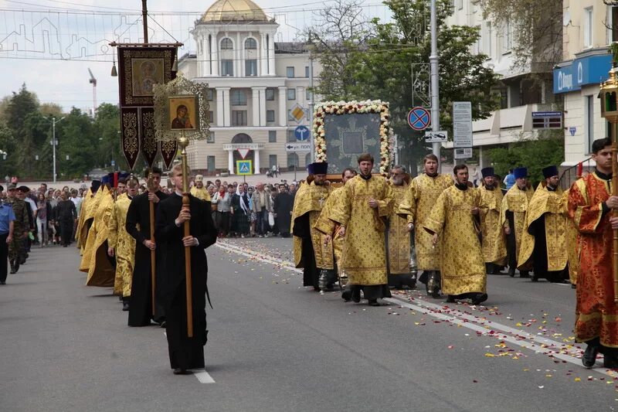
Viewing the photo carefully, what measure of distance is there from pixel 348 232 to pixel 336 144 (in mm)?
9743

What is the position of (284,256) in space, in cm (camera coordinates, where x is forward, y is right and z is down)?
(2700, -55, 113)

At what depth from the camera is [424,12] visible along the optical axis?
39.6 m

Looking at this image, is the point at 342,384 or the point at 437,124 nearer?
the point at 342,384

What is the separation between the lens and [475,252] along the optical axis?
15.1 m

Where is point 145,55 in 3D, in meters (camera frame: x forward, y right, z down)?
(19.11, -2.61, -2.41)

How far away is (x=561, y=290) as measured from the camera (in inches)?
679

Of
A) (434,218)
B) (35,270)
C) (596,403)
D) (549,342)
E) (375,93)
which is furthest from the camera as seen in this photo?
(375,93)

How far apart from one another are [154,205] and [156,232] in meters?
2.98

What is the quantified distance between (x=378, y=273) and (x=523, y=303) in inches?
73.3

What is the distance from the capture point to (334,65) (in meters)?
48.9

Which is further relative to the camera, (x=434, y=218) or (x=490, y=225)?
(x=490, y=225)

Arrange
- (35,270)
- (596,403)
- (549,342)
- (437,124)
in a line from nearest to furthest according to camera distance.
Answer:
(596,403) < (549,342) < (35,270) < (437,124)

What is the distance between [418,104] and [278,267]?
19142 mm

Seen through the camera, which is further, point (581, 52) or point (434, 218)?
point (581, 52)

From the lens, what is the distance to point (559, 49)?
43750mm

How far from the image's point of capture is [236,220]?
39.6 meters

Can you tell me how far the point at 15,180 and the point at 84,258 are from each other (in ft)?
36.1

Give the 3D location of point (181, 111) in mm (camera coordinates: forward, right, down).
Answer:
(10938, -1168, -861)

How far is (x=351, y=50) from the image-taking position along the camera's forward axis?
43.5m

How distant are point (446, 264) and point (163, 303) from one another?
19.6 ft

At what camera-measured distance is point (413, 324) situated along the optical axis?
1282 cm

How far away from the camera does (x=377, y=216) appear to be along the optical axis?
15.3m
